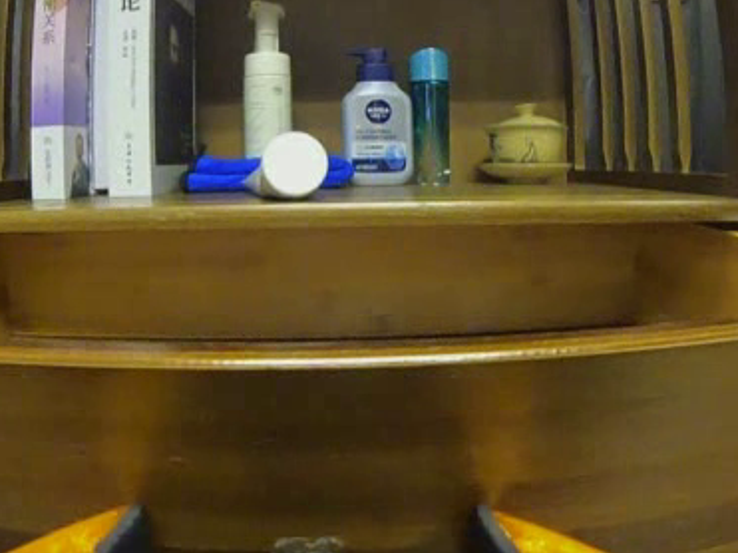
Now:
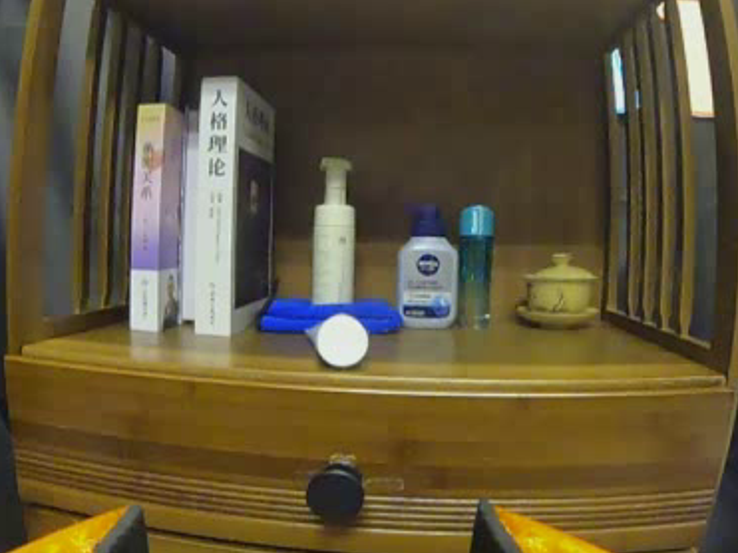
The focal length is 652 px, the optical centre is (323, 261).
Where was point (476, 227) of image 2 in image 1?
[430, 71]
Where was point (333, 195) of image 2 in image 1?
[264, 43]
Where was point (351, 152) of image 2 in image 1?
[284, 3]
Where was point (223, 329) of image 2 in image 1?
[143, 188]
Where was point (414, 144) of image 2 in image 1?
[355, 5]
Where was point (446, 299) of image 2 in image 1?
[400, 150]
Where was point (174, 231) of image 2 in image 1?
[81, 84]
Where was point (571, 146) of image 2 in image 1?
[527, 5]
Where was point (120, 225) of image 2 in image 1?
[18, 89]
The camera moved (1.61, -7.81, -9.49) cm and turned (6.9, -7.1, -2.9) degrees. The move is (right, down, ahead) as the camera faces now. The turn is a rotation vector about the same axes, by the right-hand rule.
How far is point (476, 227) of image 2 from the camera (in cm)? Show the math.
Match in image 1: (430, 71)
Lens distortion: too large to triangulate
Depth ≈ 67.4 cm
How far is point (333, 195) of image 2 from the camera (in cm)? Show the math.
Match in image 1: (264, 43)
Lens distortion: too large to triangulate
Depth ≈ 70.2 cm
